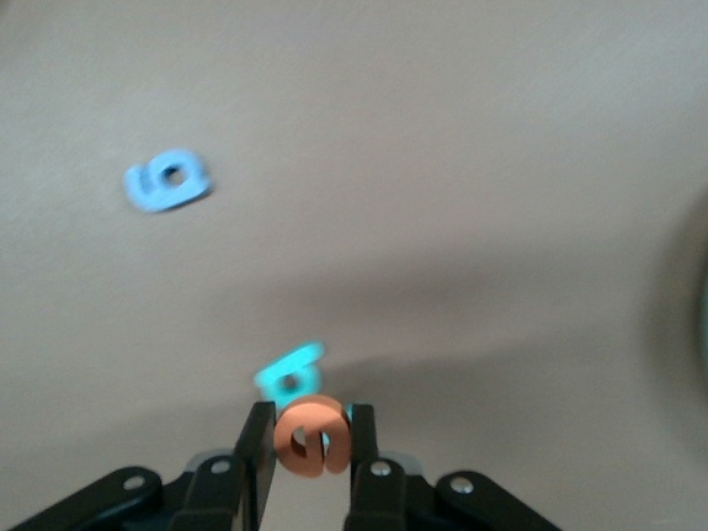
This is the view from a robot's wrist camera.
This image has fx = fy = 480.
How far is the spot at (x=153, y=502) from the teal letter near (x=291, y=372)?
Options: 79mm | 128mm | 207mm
128mm

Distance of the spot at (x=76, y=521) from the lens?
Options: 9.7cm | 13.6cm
9.7cm

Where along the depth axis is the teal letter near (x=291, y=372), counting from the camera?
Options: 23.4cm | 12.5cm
23.4cm

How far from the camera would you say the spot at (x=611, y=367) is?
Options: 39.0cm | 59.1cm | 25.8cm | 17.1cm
25.8cm

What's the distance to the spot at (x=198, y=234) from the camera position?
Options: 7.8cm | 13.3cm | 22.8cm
22.8cm

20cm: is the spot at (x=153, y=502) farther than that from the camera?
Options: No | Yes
No

